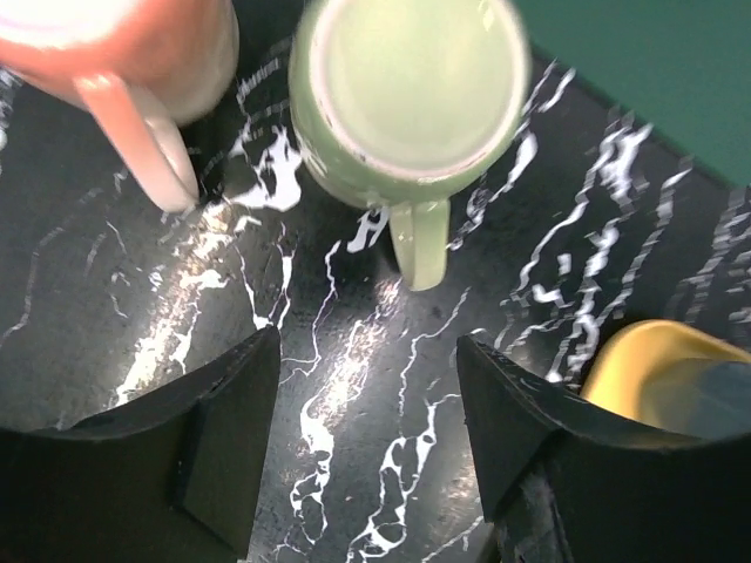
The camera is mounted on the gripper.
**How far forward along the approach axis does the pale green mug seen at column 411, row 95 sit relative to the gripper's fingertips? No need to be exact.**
6 cm more.

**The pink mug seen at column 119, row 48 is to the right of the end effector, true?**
no

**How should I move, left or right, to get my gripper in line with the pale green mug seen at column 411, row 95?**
Right, I think.

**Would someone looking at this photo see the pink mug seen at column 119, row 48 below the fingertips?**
No.

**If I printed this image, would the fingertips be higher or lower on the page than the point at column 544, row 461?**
In the image, the fingertips appear higher than the point at column 544, row 461.

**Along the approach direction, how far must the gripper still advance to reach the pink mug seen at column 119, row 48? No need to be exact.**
6 cm more.

